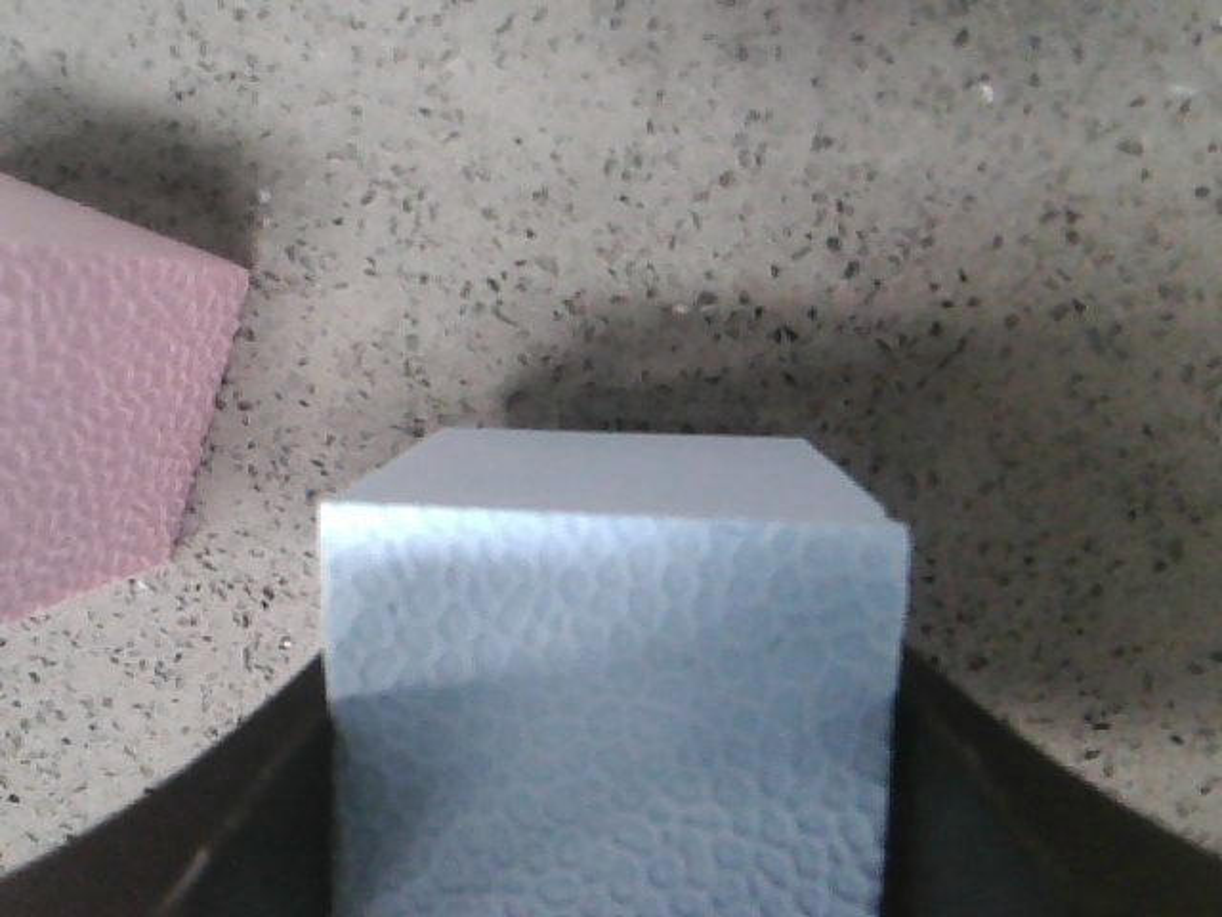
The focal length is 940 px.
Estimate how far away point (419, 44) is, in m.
0.166
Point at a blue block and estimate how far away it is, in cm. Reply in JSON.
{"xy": [613, 650], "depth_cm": 9.6}
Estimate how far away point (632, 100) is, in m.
0.160
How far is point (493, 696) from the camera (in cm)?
9.7
